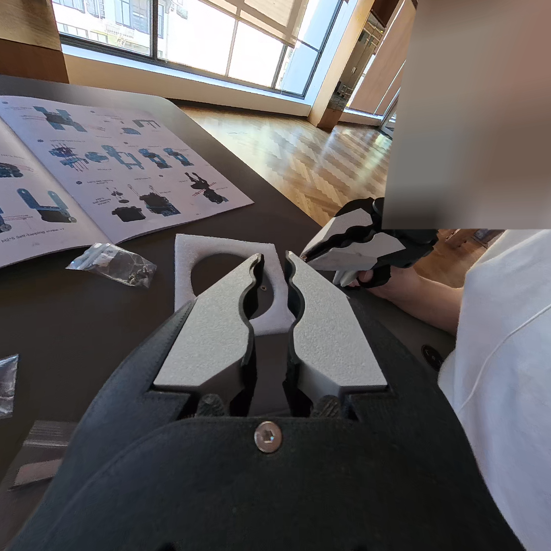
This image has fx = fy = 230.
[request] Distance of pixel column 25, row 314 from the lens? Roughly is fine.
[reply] 16 cm.
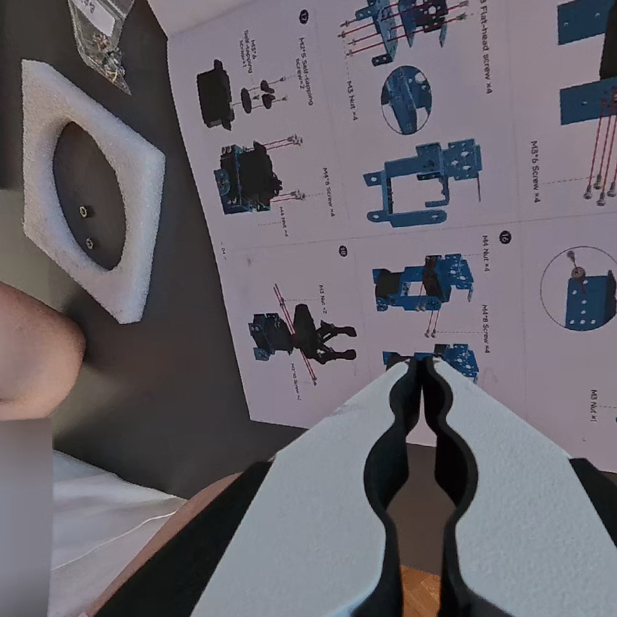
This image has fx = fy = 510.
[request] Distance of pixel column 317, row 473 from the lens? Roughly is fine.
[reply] 9 cm.
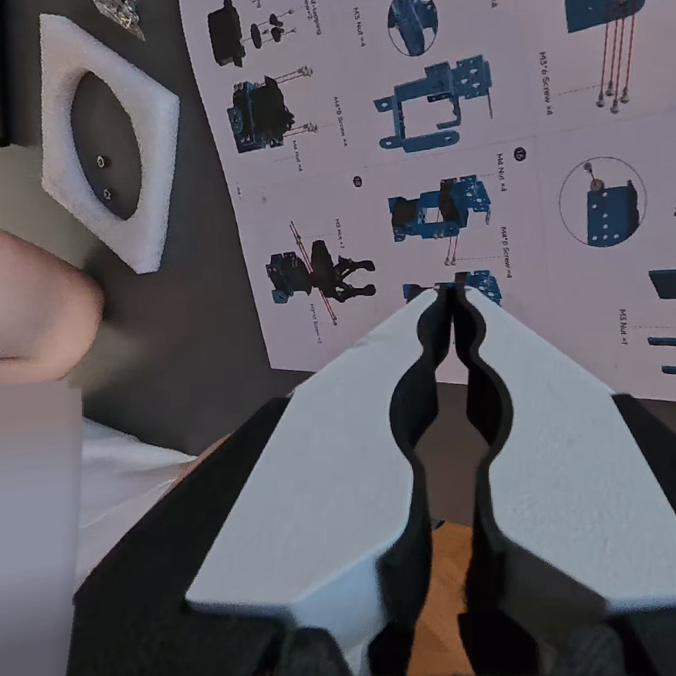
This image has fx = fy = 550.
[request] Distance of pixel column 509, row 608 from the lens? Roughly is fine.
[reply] 7 cm.
